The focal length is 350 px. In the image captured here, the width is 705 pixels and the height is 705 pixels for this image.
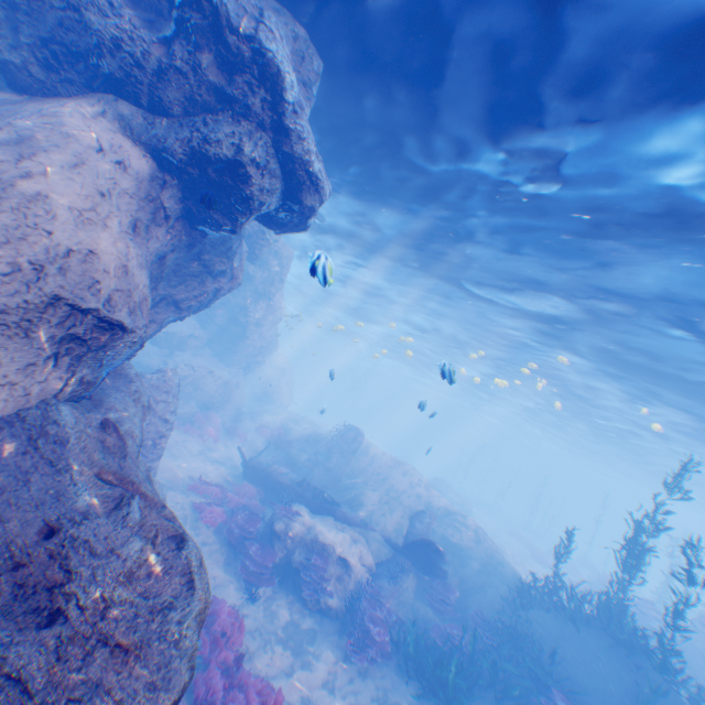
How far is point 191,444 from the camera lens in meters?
18.8

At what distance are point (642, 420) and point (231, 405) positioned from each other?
28.1m

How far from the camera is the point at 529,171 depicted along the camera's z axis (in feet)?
29.7

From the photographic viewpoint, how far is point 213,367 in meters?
22.3

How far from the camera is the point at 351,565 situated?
496 inches

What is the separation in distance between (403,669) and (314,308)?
34.5 m

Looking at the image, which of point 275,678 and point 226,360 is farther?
point 226,360

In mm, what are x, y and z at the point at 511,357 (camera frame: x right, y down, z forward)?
(10880, 339, 24094)

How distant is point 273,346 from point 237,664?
23707 mm

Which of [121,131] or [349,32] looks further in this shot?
[349,32]

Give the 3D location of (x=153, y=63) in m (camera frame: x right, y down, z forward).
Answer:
(-3.75, -5.46, 6.66)

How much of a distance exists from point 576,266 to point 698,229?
11.3 ft

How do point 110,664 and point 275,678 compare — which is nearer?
point 110,664

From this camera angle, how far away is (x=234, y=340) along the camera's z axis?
2469cm

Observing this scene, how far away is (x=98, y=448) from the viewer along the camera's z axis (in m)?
5.46

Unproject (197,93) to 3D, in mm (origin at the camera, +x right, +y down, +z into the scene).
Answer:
(-3049, -5111, 6945)

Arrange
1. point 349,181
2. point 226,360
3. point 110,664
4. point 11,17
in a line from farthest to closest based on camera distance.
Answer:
point 226,360
point 349,181
point 11,17
point 110,664

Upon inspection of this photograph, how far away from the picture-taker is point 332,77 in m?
9.16

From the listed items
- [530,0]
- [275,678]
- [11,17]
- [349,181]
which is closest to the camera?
[530,0]

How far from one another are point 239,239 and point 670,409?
78.4 ft

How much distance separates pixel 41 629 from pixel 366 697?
9.46 metres

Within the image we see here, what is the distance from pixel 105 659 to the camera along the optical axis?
362cm

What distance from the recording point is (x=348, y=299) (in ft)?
97.3
